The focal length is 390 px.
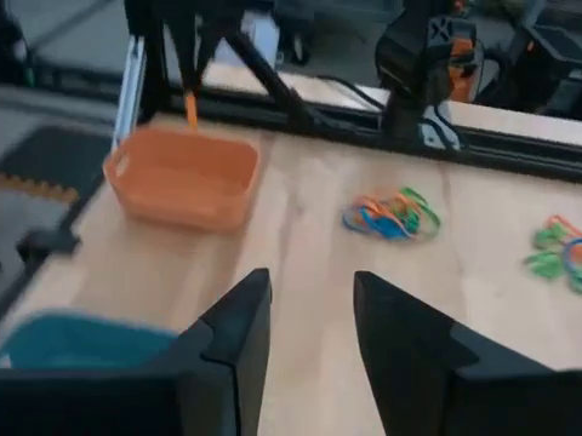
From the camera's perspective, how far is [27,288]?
355mm

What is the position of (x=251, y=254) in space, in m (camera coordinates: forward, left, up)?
(0.414, 0.042, -0.039)

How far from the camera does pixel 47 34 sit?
2516 mm

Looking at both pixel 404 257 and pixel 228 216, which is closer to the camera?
pixel 228 216

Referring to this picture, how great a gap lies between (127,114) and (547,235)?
545 mm

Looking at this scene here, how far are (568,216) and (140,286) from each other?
532mm

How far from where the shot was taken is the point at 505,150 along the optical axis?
1.938 ft

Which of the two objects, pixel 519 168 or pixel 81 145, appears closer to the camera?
pixel 519 168

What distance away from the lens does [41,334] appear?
11.15 inches

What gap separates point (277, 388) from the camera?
12.59 inches

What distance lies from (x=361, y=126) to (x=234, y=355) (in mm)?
567

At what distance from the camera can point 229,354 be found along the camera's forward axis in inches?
2.43

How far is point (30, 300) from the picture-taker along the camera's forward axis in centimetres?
34.6

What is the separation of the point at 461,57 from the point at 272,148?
0.27 metres

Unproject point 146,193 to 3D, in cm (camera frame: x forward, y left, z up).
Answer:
(45.3, 17.0, 2.9)

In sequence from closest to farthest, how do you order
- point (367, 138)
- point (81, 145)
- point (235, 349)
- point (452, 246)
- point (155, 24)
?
point (235, 349) < point (452, 246) < point (155, 24) < point (367, 138) < point (81, 145)

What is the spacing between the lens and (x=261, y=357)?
0.09m

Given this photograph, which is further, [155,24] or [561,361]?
[155,24]

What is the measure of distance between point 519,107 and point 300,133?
2.05 metres

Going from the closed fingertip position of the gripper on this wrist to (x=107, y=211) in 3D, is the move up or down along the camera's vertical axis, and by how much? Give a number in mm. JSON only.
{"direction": "up", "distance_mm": 27}

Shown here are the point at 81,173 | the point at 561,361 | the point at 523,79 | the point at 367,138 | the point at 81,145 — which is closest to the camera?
the point at 561,361

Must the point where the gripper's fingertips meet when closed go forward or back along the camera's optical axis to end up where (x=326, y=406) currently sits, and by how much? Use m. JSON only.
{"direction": "forward", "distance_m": 0.205}

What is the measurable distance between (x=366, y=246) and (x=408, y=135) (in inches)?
8.15

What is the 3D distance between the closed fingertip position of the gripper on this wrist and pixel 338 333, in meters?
0.27

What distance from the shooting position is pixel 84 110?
6.577ft

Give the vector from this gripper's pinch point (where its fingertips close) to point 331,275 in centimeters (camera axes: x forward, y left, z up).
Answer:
(29.8, -3.5, -4.0)

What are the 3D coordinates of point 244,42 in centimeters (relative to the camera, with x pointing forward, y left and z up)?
(49.4, 6.0, 22.2)
